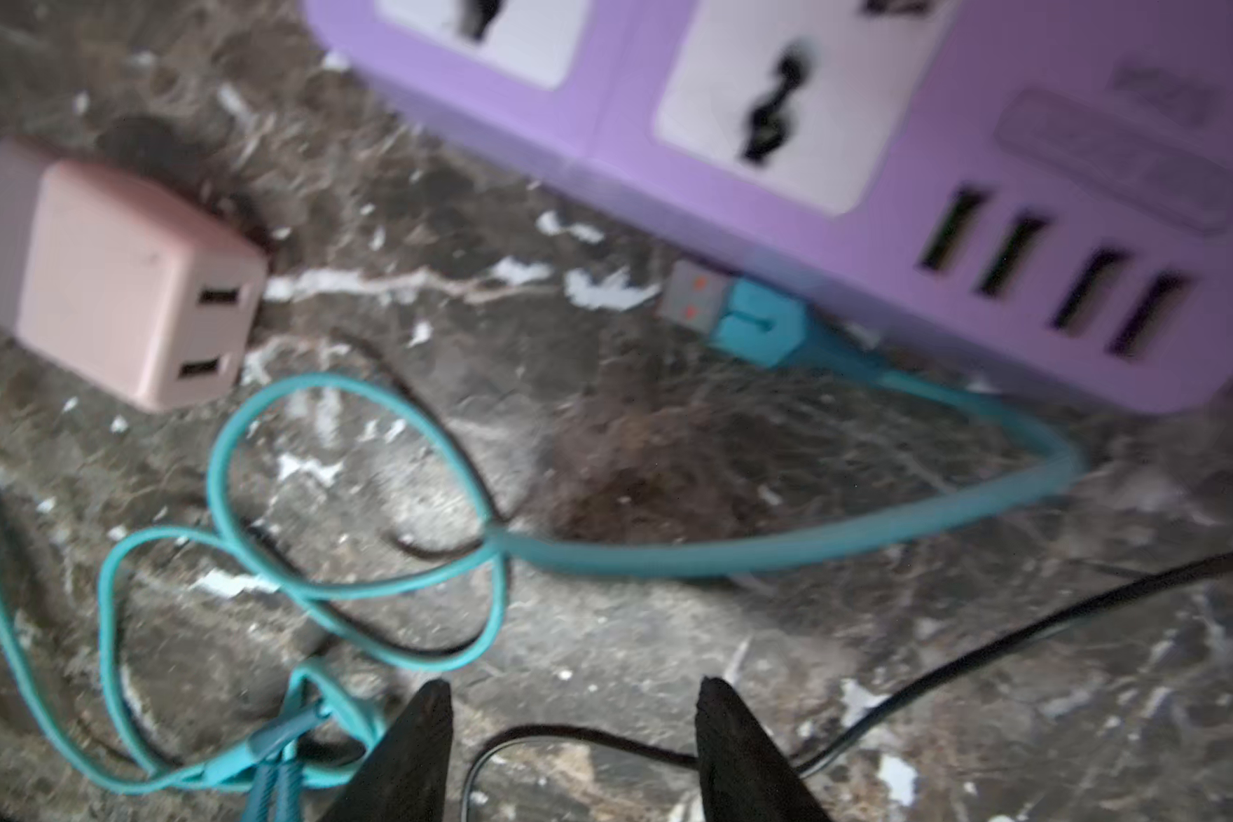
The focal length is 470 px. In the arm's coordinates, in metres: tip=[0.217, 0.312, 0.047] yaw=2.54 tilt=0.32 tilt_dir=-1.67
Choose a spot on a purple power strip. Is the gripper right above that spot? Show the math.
Purple power strip: at (1035, 240)
Spot straight below the gripper: (593, 608)
Gap right in the image ≈ 0.070 m
Gap up in the image ≈ 0.081 m
Image right, in the arm's axes = (cos(yaw), sin(yaw)) = (cos(2.54), sin(2.54)) = (-0.824, 0.566)
Image up, in the arm's axes = (-sin(yaw), cos(yaw)) = (-0.566, -0.824)
Move = gap right · image right + gap up · image up = 0.070 · (-0.824, 0.566) + 0.081 · (-0.566, -0.824) = (-0.104, -0.027) m
New position = tip + move = (0.217, 0.312) + (-0.104, -0.027) = (0.113, 0.285) m
Distance to move = √((-0.104)² + (-0.027)²) = 0.107 m
Lined up (within 0.02 m)? 0.107 ≥ 0.02, so no
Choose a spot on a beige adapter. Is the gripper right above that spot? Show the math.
Beige adapter: at (120, 282)
Spot straight below the gripper: (593, 608)
Gap right in the image ≈ -0.098 m
Gap up in the image ≈ 0.079 m
Image right, in the arm's axes = (cos(yaw), sin(yaw)) = (cos(2.54), sin(2.54)) = (-0.824, 0.566)
Image up, in the arm's axes = (-sin(yaw), cos(yaw)) = (-0.566, -0.824)
Move = gap right · image right + gap up · image up = -0.098 · (-0.824, 0.566) + 0.079 · (-0.566, -0.824) = (0.036, -0.121) m
New position = tip + move = (0.217, 0.312) + (0.036, -0.121) = (0.253, 0.191) m
Distance to move = √(0.036² + (-0.121)²) = 0.126 m
Lined up (within 0.02 m)? 0.126 ≥ 0.02, so no
